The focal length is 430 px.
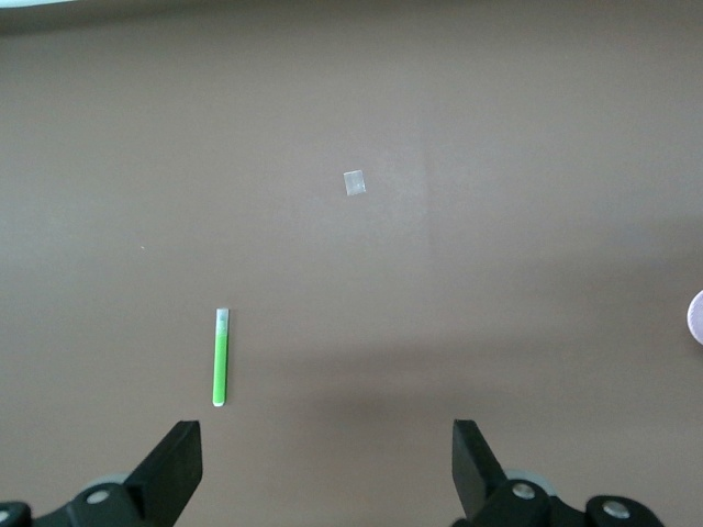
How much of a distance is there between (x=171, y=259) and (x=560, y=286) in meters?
0.508

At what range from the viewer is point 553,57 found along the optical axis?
0.520 metres

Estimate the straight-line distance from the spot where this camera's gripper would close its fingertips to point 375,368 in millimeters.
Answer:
396

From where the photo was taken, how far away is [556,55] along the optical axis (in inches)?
20.45

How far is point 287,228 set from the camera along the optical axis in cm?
55.7

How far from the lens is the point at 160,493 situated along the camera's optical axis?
0.120 m

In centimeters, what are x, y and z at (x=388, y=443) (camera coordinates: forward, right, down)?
(55.4, 4.3, 22.8)

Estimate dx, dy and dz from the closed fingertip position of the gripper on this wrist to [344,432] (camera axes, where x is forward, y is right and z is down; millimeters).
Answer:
(393, -4, 153)

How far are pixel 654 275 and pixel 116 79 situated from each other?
0.741 m

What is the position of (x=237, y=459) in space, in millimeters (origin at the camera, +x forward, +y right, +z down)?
(569, -158, 257)

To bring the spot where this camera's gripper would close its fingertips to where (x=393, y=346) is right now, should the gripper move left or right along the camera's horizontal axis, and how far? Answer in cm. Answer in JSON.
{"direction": "right", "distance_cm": 6.1}

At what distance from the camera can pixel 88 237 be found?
1.906 feet

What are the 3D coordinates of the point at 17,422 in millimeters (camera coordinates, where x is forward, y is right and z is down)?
(598, -478, 218)

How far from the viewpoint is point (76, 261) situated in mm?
584

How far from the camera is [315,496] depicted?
1.842 feet

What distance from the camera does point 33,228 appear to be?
588mm

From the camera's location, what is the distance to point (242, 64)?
554mm

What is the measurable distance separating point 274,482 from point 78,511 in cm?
52.1

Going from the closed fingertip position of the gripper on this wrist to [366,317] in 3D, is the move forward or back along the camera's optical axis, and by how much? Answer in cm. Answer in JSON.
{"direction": "forward", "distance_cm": 38.9}

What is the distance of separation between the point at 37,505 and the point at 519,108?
0.841 m

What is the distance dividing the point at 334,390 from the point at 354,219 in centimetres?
22.5
